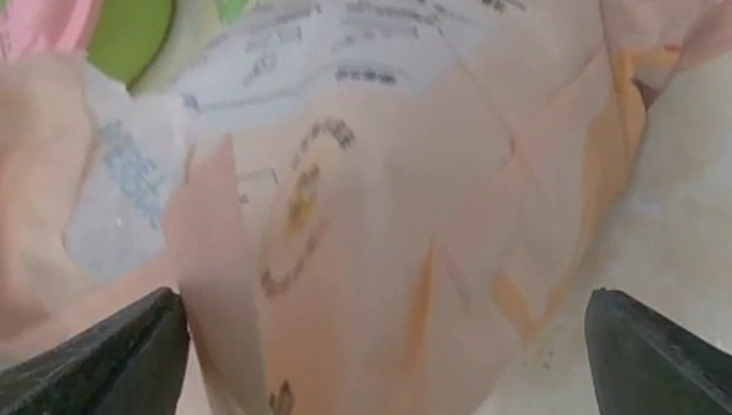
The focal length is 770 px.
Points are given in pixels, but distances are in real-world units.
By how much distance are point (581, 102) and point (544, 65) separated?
0.020 meters

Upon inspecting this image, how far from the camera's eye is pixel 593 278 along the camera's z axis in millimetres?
333

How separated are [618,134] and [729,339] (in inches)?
3.73

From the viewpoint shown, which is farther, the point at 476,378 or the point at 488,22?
the point at 488,22

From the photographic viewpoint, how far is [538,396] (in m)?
0.347

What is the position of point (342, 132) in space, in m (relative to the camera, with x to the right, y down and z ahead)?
(-0.005, -0.017, 0.180)

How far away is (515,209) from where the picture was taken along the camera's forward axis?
221mm

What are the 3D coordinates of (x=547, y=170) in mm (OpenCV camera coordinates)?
(56, -12, 235)

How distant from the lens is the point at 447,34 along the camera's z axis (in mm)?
223

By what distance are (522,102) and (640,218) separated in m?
0.119

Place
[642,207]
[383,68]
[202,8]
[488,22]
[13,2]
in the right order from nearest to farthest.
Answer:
[383,68] → [488,22] → [642,207] → [13,2] → [202,8]

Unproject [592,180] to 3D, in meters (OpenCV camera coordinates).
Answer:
(0.079, -0.009, 0.263)

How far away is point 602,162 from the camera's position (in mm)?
275

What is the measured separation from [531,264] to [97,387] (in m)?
0.150

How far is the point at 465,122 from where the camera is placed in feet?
0.683

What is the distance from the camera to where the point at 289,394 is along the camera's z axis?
0.154 meters

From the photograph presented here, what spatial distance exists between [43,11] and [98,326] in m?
0.364

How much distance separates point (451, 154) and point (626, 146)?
4.99 inches

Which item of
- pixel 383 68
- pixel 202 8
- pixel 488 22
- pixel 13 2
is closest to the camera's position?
pixel 383 68

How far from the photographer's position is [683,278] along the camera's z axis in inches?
12.19

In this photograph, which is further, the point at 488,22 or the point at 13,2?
the point at 13,2

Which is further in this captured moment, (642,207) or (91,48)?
(91,48)

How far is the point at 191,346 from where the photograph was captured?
0.157 meters
